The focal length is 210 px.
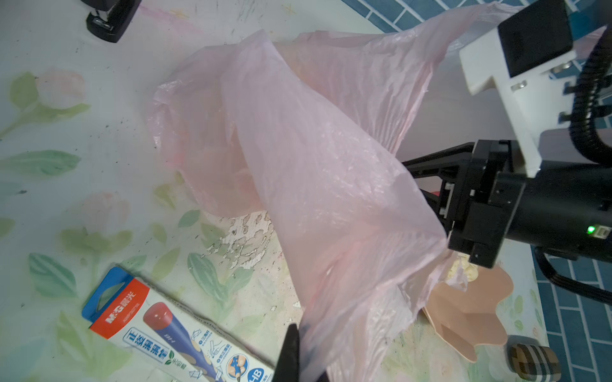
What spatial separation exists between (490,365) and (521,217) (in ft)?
1.524

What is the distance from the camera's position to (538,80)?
0.396ft

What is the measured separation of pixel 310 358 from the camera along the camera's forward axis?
73 mm

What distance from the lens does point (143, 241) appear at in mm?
230

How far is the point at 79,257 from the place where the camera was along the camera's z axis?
0.676ft

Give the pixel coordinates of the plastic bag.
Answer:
(315, 166)

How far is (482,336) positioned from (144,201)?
531 millimetres

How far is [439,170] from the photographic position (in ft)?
0.519

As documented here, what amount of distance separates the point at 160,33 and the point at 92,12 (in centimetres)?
6.5

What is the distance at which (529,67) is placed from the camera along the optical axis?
0.393 feet

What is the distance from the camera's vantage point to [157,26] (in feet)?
0.943

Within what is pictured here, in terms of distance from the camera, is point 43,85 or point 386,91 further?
point 43,85

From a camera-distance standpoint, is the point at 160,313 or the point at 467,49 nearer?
the point at 467,49

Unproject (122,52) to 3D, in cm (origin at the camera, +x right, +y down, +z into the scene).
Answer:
(-21.4, -18.0, 26.3)

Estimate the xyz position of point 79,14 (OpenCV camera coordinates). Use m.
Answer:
(-0.255, -0.215, 0.252)

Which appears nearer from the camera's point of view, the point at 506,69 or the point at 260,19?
the point at 506,69

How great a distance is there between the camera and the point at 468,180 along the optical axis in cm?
14.7

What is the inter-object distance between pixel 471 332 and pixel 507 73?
0.391 metres
